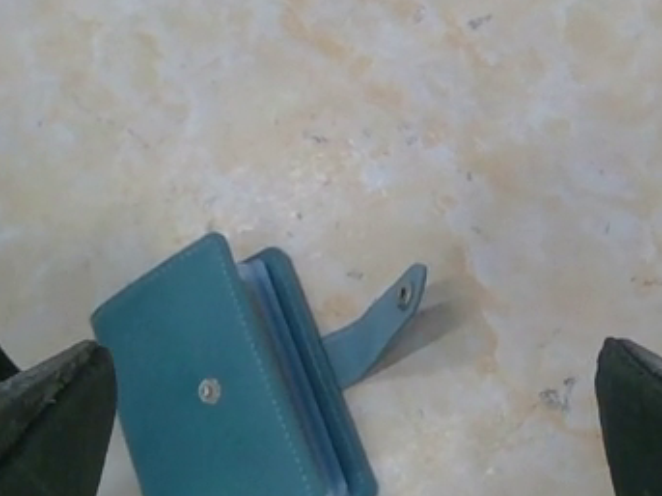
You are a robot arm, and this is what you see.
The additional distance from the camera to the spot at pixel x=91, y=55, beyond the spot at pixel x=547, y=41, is sixty-one millimetres.
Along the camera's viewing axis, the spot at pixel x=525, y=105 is three hundred twenty-three millimetres out.
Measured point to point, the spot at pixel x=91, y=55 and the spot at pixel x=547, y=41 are two hundred six millimetres apart.
